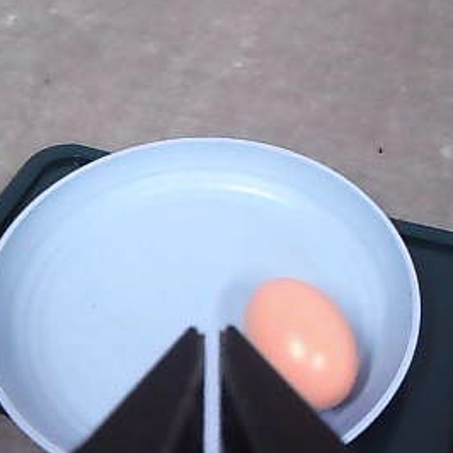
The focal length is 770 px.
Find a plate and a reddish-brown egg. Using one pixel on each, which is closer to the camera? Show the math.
Plate: at (154, 242), depth ≈ 40.4 cm
Reddish-brown egg: at (293, 324), depth ≈ 32.9 cm
Comparison: 32.9 < 40.4
Closer: reddish-brown egg
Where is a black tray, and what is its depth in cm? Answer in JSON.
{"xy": [426, 440], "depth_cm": 32.7}
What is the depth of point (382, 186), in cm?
44.5
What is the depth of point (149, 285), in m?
0.39
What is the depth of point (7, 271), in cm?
37.1
